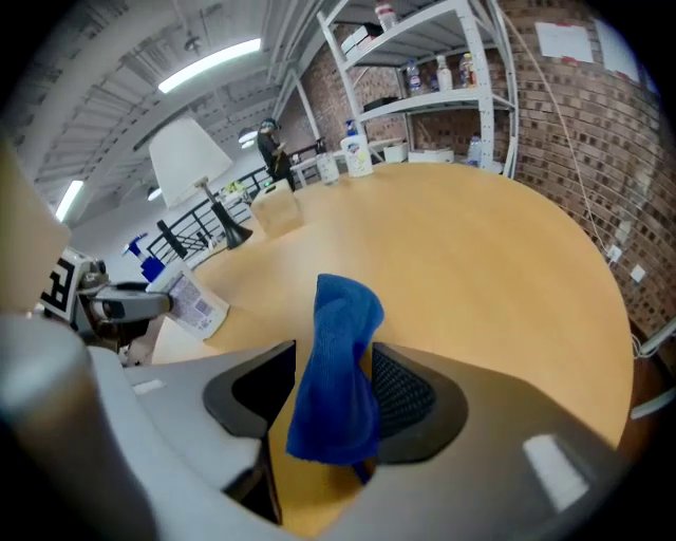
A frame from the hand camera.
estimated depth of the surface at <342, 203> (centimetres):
39.4
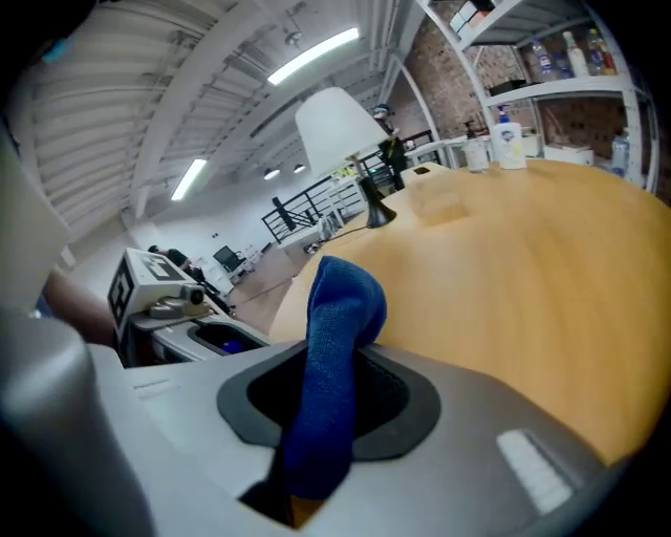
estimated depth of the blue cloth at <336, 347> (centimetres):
8.1
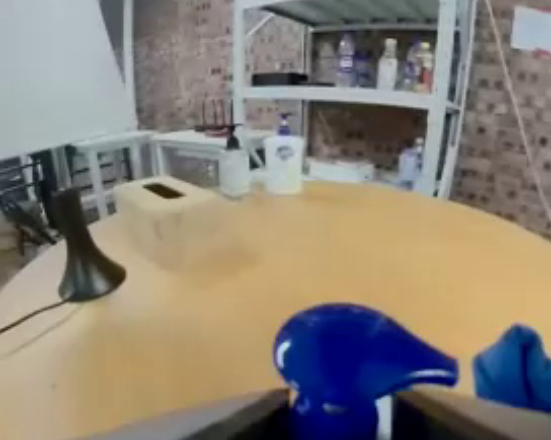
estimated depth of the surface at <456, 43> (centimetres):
120.5
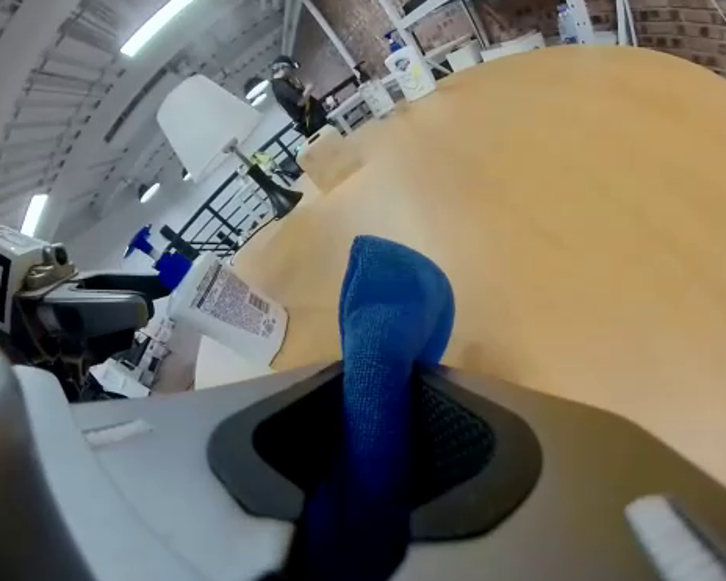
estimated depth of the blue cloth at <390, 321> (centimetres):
9.6
